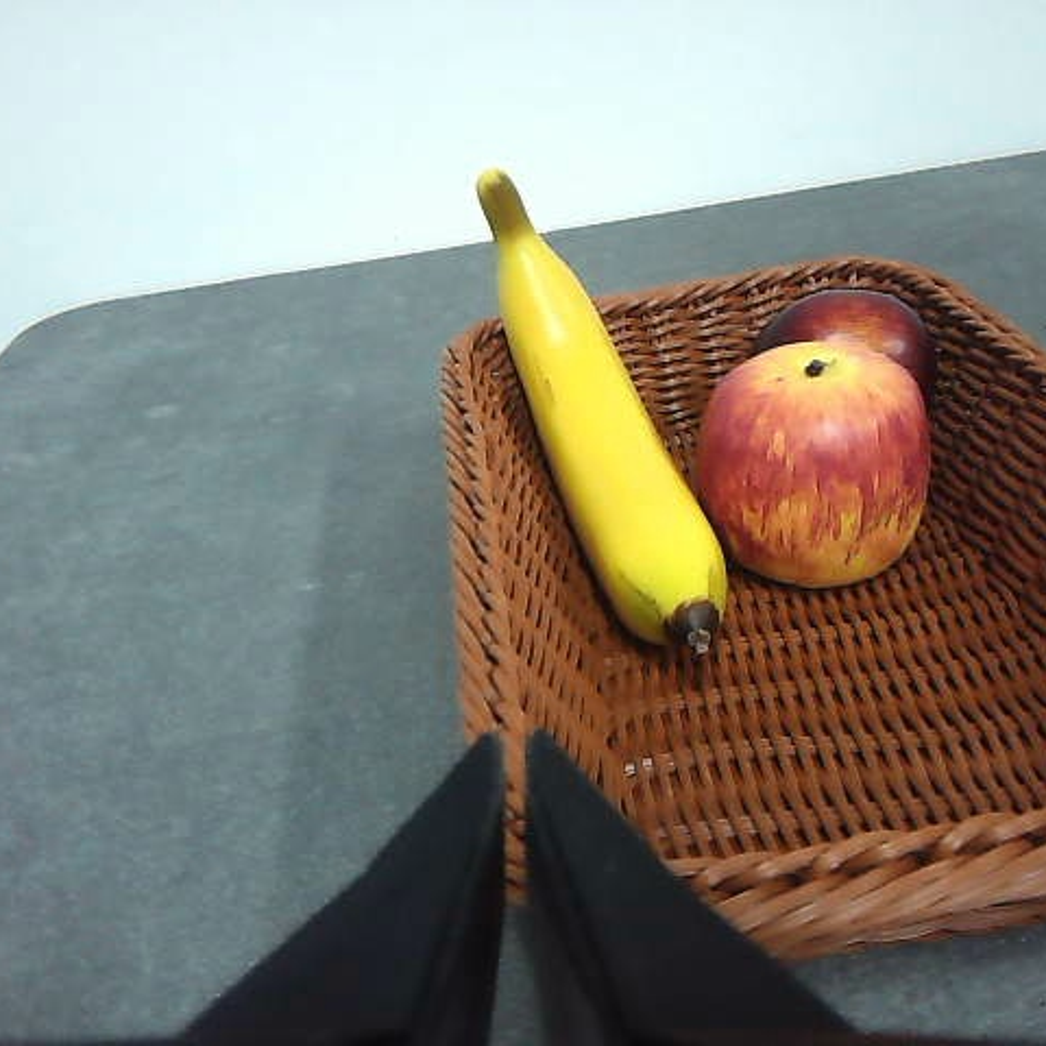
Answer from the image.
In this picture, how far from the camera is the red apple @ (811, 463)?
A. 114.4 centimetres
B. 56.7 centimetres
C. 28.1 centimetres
C. 28.1 centimetres
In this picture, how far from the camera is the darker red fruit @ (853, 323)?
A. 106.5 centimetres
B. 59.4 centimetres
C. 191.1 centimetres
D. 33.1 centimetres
D. 33.1 centimetres
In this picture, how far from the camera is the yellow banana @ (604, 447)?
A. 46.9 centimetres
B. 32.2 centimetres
B. 32.2 centimetres
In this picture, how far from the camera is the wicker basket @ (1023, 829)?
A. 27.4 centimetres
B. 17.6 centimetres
B. 17.6 centimetres
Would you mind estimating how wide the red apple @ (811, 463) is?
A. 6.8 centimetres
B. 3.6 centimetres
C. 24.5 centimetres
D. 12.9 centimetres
A. 6.8 centimetres
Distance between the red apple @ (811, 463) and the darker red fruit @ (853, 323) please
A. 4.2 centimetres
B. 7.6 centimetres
B. 7.6 centimetres
